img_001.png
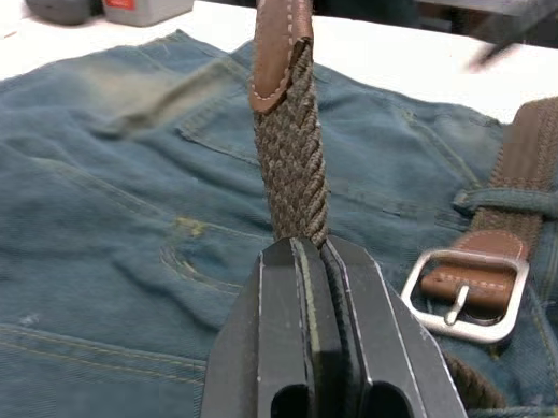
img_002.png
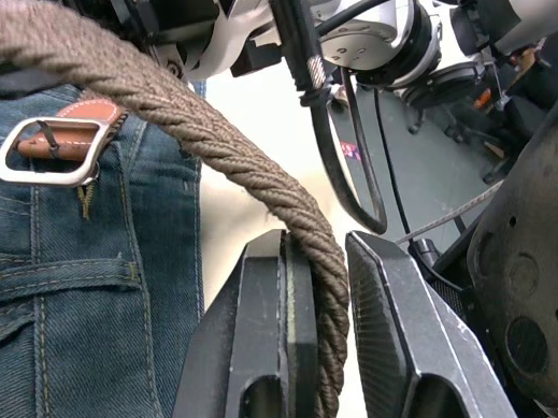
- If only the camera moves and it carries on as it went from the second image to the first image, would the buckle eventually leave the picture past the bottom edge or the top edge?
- the bottom edge
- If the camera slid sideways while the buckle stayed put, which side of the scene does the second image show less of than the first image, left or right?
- left
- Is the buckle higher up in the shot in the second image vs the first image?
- yes
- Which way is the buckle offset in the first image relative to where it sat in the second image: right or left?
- right
